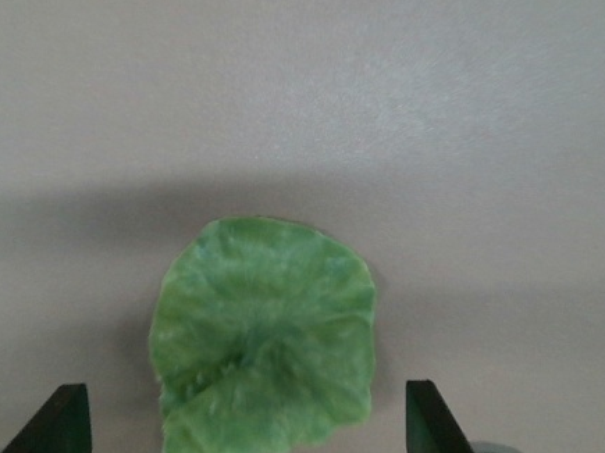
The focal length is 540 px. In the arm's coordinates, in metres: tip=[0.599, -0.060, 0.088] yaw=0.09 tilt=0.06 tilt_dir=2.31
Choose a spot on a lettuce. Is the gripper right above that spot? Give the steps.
Lettuce: pixel (263, 350)
Going straight down, the gripper lands at: (267, 307)
Error right in the picture: about -0.002 m
Error up in the picture: about -0.021 m
Picture right, in the arm's axes = (cos(yaw), sin(yaw)) = (cos(0.09), sin(0.09)) = (0.996, 0.090)
Picture up, in the arm's axes = (-sin(yaw), cos(yaw)) = (-0.090, 0.996)
Move = error right * picture right + error up * picture up = -0.002 * (0.996, 0.090) + (-0.021) * (-0.090, 0.996) = (0.000, -0.021) m
Target = tip + move = (0.599, -0.060) + (0.000, -0.021) = (0.599, -0.081) m
Distance to move = sqrt(0.000^2 + (-0.021)^2) = 0.021 m
Lined up (within 0.02 m)? 0.021 >= 0.02, so no
